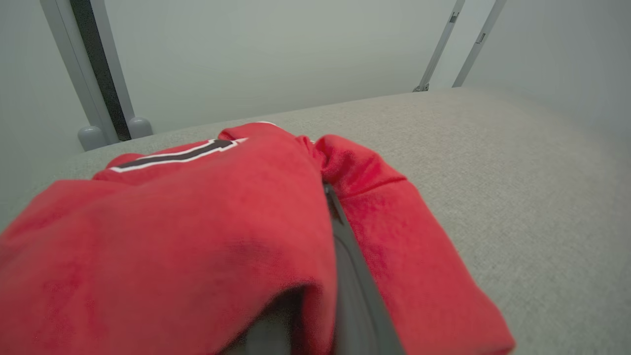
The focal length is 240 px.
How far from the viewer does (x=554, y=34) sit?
617 mm

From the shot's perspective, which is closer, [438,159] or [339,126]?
[438,159]

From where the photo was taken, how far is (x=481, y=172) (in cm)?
28.1

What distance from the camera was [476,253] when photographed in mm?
187

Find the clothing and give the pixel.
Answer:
[197, 222]

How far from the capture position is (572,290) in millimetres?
176

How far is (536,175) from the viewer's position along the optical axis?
11.66 inches

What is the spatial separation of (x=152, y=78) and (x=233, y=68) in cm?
15.2

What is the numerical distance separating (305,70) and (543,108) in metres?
0.599

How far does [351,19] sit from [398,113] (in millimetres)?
338

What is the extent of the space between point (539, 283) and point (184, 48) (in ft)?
1.872

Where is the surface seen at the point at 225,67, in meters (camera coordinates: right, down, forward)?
(-0.180, -0.223, 0.490)

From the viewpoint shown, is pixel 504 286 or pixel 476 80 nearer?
pixel 504 286

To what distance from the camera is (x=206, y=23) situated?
41.9cm

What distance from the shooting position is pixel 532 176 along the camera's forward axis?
0.294 meters

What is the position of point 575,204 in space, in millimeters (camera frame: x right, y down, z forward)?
(309, 33, 266)

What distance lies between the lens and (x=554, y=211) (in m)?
0.246
